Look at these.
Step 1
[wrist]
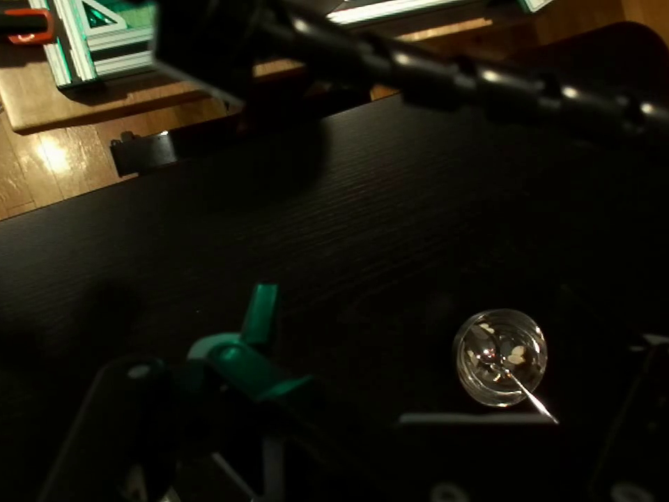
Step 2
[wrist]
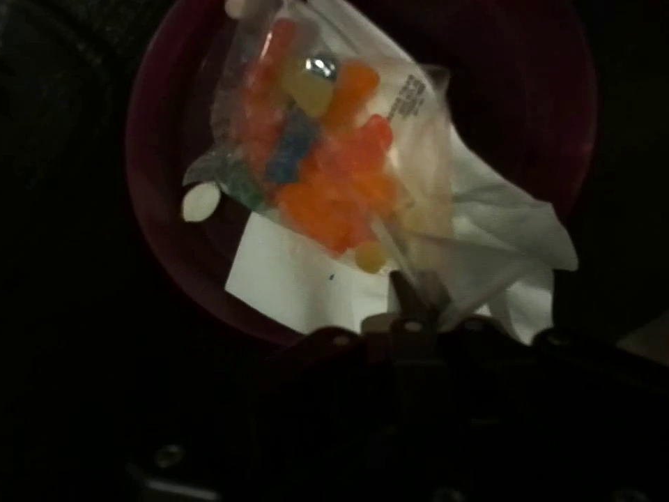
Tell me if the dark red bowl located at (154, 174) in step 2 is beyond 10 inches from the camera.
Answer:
No
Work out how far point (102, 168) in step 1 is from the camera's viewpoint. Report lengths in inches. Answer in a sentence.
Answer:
Point (102, 168) in step 1 lies at roughly 48.0 inches from the camera.
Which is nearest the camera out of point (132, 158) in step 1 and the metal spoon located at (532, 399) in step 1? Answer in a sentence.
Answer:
Of point (132, 158) in step 1 and the metal spoon located at (532, 399) in step 1, nearest the camera position is the metal spoon located at (532, 399) in step 1.
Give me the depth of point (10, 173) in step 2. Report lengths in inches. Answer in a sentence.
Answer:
The camera depth at point (10, 173) in step 2 is 8.1 inches.
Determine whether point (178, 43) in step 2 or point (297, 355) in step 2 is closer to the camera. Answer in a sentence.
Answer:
Between point (178, 43) in step 2 and point (297, 355) in step 2, the one that comes first in depth is point (297, 355) in step 2.
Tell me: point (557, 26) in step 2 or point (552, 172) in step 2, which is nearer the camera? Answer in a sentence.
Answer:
Depth-wise, of point (557, 26) in step 2 and point (552, 172) in step 2, the nearer is point (557, 26) in step 2.
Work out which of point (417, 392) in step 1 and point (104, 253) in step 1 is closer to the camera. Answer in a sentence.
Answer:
Of point (417, 392) in step 1 and point (104, 253) in step 1, nearest the camera position is point (104, 253) in step 1.
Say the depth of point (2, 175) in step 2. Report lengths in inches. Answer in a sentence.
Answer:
In camera coordinates, point (2, 175) in step 2 has a depth of 8.1 inches.
